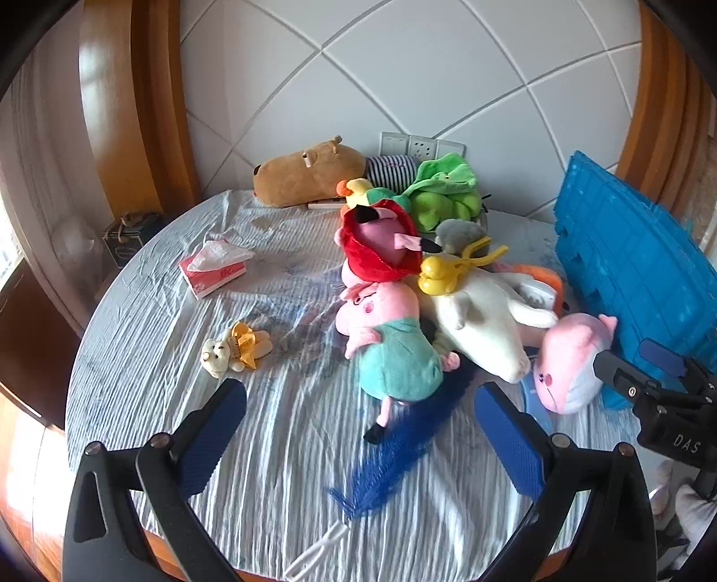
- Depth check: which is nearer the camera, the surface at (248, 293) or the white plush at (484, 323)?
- the white plush at (484, 323)
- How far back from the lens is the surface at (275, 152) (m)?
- 0.742 m
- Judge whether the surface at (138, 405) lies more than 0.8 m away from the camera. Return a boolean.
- false
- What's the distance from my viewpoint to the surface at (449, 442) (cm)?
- 31.8 cm
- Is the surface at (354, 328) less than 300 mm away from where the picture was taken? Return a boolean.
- false
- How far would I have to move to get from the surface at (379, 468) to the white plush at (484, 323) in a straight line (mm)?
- 226 mm
